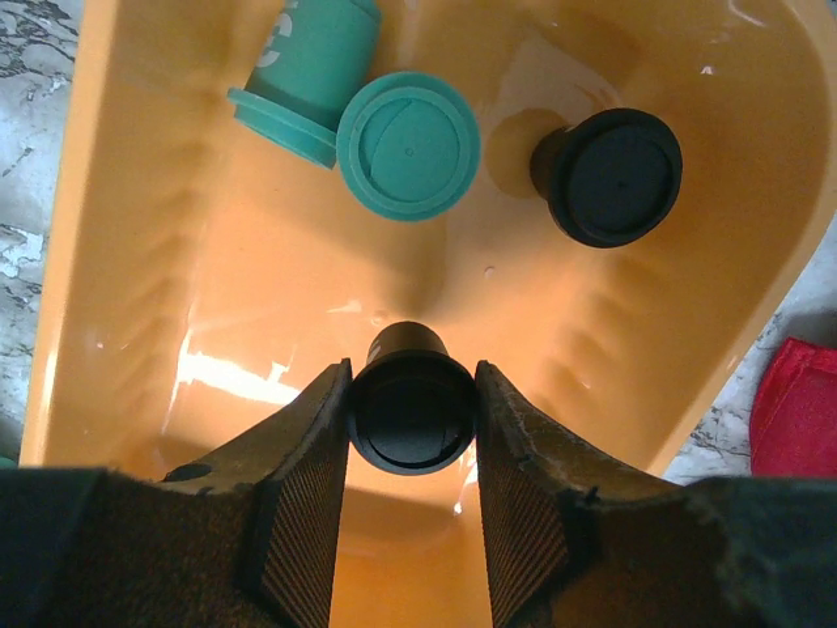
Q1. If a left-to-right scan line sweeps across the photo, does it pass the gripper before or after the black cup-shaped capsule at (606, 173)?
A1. before

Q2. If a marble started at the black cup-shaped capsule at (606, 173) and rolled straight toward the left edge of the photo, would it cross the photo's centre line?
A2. yes

